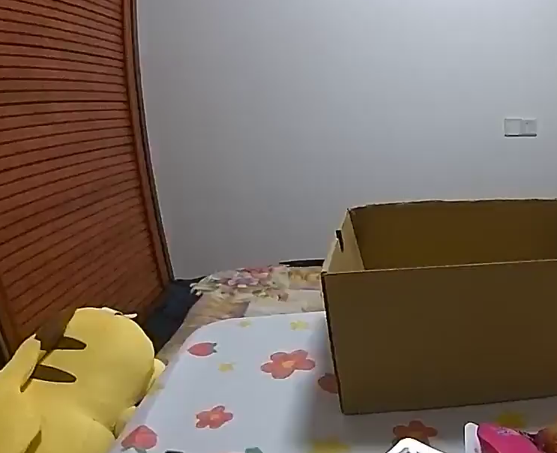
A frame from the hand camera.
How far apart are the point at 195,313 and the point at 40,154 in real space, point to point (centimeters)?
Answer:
around 59.5 centimeters
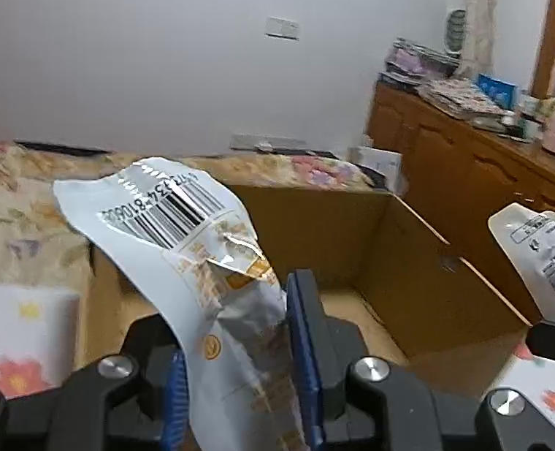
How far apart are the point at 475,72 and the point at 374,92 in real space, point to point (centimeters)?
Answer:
around 59.7 centimeters
